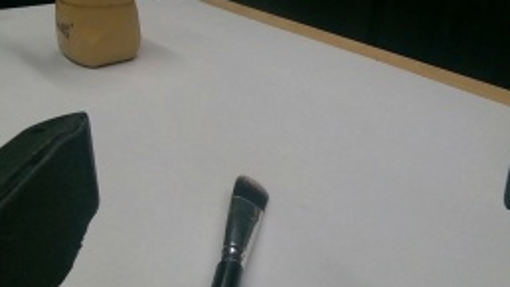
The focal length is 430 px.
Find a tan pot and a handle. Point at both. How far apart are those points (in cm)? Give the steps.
Tan pot: at (95, 14), depth: about 38.0 cm
Handle: at (222, 284), depth: about 18.2 cm
Offset across the image: about 20.0 cm
Depth offset = 38.0 - 18.2 = 19.8 cm
Total distance = sqrt(offset across the image^2 + depth offset^2) = sqrt(20.0^2 + 19.8^2) = 28.1 cm
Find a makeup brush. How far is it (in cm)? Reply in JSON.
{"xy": [250, 196], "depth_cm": 23.5}
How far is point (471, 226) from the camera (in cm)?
23.7
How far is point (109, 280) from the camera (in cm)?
18.8
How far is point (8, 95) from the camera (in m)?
0.339
